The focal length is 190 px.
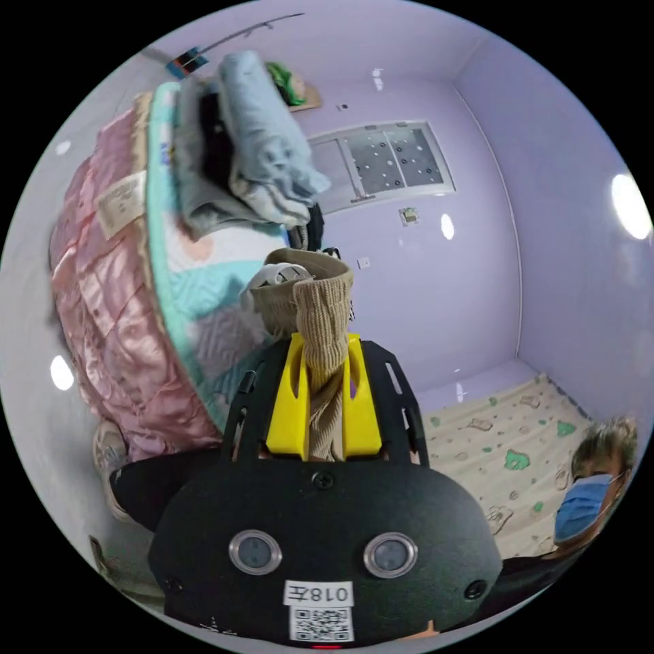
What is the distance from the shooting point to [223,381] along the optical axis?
23.5 centimetres

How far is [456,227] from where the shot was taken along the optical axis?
5.116ft

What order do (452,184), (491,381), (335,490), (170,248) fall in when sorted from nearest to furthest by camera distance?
(335,490), (170,248), (452,184), (491,381)

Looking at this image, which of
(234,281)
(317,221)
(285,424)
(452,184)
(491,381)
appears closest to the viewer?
(285,424)

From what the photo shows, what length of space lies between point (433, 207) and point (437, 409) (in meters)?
2.121

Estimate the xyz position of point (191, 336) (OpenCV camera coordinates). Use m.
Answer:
(-0.171, 0.006, 0.201)

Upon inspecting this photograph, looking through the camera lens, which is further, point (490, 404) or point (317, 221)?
point (490, 404)

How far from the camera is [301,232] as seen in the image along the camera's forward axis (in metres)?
0.619

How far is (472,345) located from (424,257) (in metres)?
1.230

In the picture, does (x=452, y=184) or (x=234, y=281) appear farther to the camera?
(x=452, y=184)

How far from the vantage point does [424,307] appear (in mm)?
1880

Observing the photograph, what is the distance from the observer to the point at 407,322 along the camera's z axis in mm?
1949

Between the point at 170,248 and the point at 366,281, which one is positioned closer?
the point at 170,248

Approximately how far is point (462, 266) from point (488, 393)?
1.468m

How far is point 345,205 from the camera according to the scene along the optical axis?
1.629m

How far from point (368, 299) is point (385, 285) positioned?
8.70 inches

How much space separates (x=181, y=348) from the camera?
0.622ft

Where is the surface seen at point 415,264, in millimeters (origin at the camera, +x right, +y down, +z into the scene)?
(874, -679, 1746)

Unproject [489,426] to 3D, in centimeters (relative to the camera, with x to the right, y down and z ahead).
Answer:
(151.2, 89.3, 128.5)

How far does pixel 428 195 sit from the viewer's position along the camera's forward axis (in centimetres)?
149.7

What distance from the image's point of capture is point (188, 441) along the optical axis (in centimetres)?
22.9

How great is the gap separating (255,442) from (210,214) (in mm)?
257

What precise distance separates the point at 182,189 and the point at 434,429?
2.182 m
